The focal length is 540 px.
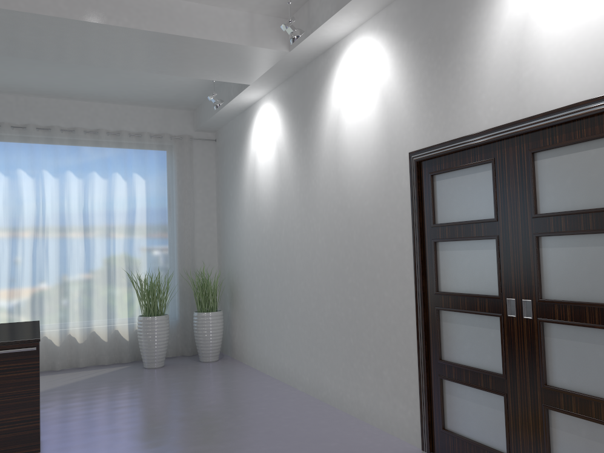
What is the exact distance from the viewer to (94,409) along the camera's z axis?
4.98 meters

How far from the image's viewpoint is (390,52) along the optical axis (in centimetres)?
399

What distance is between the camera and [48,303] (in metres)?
6.79

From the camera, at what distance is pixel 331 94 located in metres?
4.80

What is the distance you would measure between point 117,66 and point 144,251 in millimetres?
2921

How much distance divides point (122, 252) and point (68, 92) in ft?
7.06

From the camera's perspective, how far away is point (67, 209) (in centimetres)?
695

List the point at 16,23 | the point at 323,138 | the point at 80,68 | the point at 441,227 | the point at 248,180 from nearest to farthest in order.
the point at 441,227 < the point at 16,23 < the point at 323,138 < the point at 80,68 < the point at 248,180

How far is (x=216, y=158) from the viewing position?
25.8 ft

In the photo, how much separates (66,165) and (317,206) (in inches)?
150

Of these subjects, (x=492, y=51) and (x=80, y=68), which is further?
(x=80, y=68)

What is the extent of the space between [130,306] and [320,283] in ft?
10.9

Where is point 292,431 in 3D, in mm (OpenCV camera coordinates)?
(-75, 1589, 4164)

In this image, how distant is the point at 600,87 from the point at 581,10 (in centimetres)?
41

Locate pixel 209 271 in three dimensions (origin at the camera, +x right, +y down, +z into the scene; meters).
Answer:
(-1.34, 0.65, 7.79)

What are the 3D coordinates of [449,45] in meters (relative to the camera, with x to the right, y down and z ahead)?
(0.94, -1.15, 3.42)

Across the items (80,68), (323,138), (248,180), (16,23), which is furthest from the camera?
(248,180)

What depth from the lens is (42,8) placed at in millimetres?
3974

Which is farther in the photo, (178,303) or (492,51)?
(178,303)

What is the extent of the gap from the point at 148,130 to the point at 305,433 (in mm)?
5009

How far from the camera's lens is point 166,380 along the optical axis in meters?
6.04

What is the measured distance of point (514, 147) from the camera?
298 centimetres

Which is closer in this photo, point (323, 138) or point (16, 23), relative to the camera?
point (16, 23)
